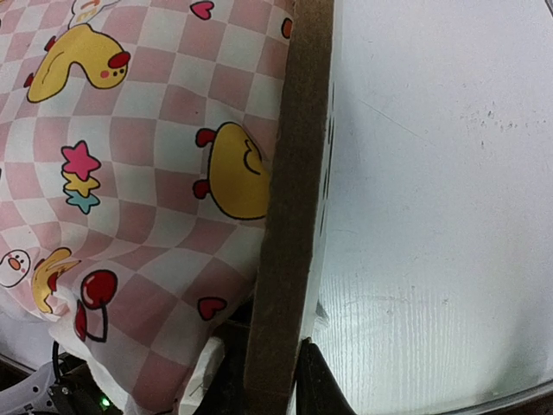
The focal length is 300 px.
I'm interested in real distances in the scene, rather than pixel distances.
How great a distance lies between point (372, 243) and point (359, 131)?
0.099 metres

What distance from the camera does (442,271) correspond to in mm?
231

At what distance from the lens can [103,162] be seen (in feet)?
0.582

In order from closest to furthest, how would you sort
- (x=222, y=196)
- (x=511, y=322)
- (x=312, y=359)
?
(x=312, y=359), (x=222, y=196), (x=511, y=322)

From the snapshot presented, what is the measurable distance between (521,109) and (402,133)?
0.463 ft

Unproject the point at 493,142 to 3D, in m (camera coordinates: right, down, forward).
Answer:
(0.210, -0.062, 0.221)

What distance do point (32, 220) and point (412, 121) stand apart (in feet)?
1.068

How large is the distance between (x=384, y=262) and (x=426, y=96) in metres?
0.157

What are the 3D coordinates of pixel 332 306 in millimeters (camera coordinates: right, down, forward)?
(55, 87, 252)

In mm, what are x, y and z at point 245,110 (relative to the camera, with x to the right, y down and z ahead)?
(-15, -61, 178)

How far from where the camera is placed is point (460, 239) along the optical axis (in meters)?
0.228

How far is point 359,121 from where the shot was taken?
250mm

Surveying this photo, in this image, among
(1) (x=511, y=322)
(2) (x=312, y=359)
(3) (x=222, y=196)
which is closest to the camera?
(2) (x=312, y=359)

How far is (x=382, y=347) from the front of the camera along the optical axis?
0.241 metres

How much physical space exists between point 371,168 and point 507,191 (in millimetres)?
139

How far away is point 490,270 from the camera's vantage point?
22.0 centimetres

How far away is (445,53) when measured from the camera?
231mm

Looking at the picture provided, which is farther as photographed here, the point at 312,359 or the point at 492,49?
the point at 492,49

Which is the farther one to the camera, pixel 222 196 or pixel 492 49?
pixel 492 49

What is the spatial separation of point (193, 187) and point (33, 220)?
13.4cm

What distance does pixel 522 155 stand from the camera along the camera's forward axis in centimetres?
21.3

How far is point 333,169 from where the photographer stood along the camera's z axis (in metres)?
0.255

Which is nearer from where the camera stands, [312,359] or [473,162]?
[312,359]
